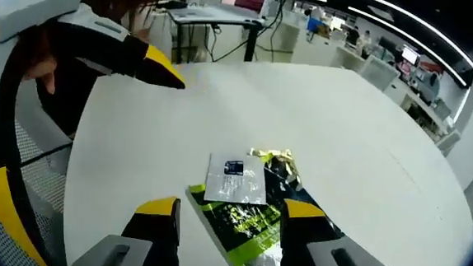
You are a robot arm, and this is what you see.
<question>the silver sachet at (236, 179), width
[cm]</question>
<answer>Approx. 6.7 cm</answer>
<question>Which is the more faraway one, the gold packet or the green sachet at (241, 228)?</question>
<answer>The gold packet</answer>
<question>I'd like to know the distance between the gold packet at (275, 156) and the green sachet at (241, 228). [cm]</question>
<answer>Approx. 10.8 cm</answer>
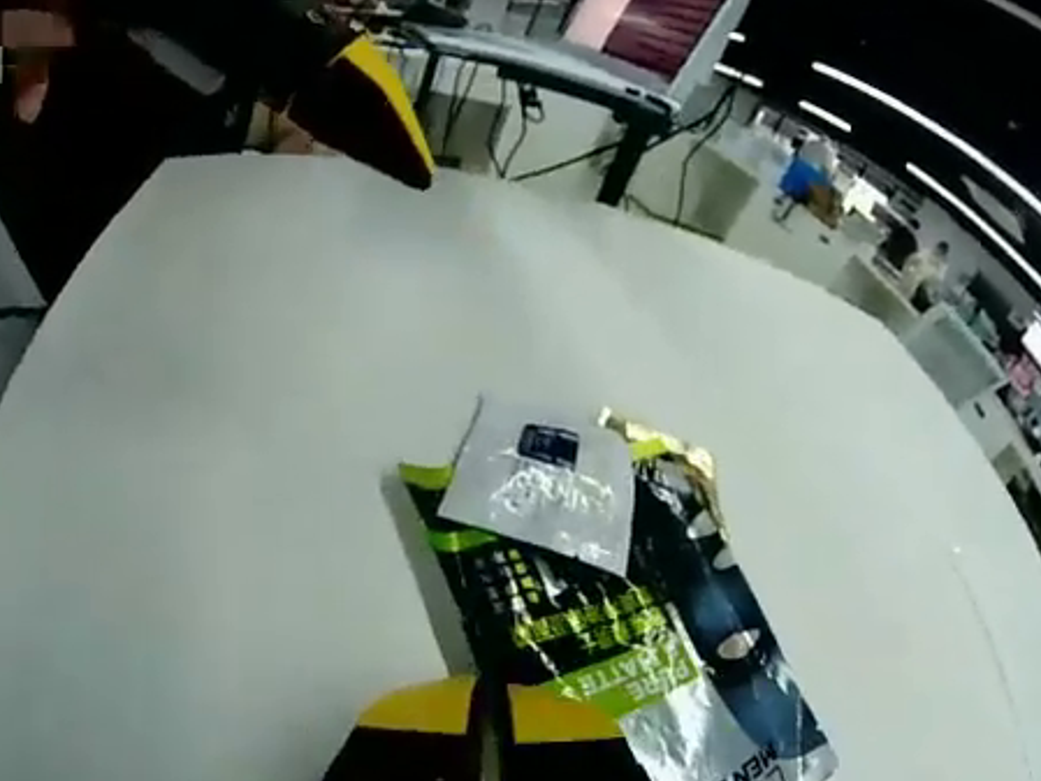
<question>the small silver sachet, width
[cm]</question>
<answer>Approx. 6.4 cm</answer>
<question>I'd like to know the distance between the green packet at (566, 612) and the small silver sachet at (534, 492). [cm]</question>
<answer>Approx. 4.3 cm</answer>
